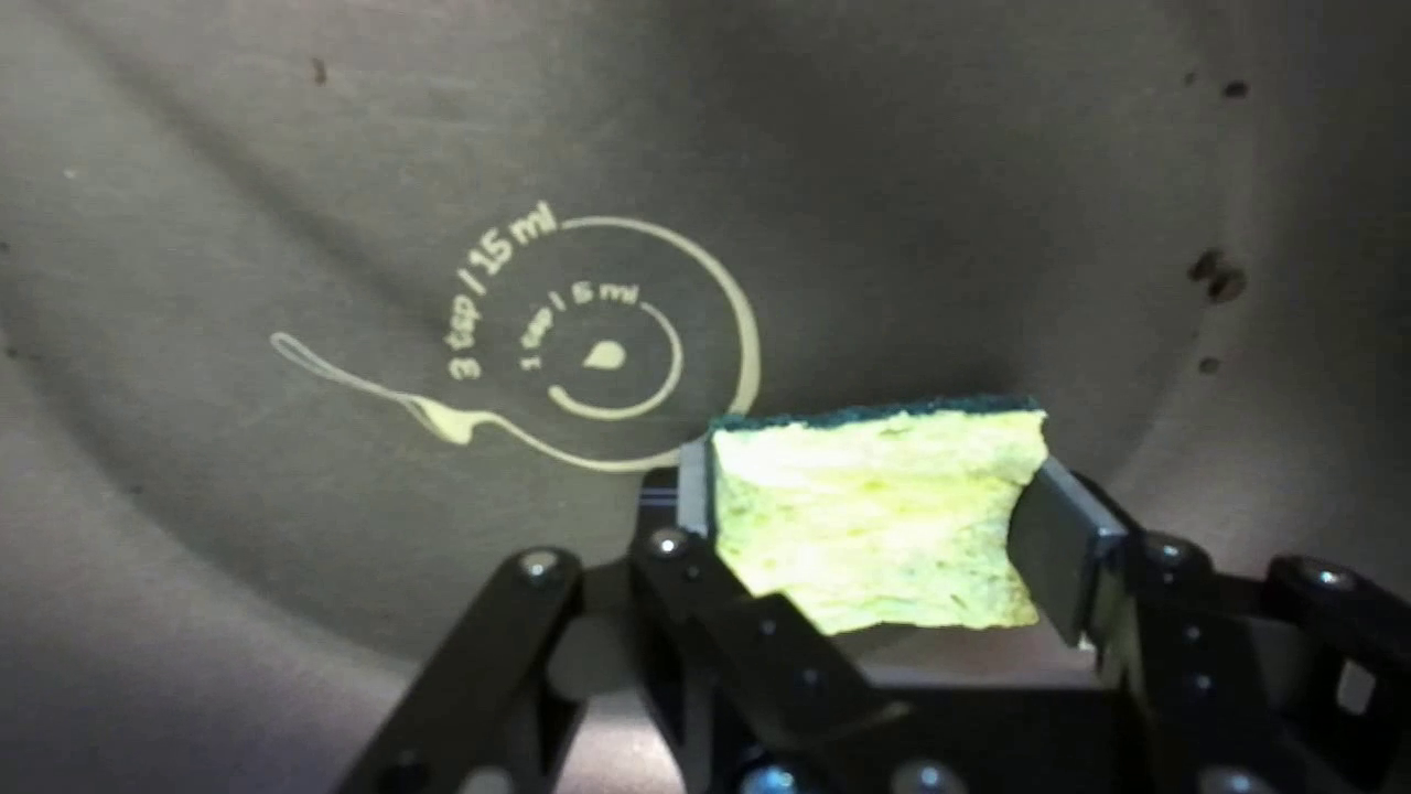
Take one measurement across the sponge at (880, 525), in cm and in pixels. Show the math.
Actual span ≈ 4.3 cm
Endpoints: (876, 411), (885, 623)
Span in pixels = sqrt((885 - 876)^2 + (623 - 411)^2) = 212 px
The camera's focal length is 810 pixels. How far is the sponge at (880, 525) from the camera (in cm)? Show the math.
Depth = focal length * actual span / span in pixels = 810 * 4.3 / 212 = 16.4 cm
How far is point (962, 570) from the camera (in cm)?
15.8
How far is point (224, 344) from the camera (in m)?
0.157
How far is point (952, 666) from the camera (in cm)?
19.1
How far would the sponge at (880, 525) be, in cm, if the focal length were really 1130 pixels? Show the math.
Depth = focal length * actual span / span in pixels = 1130 * 4.3 / 212 = 22.9 cm
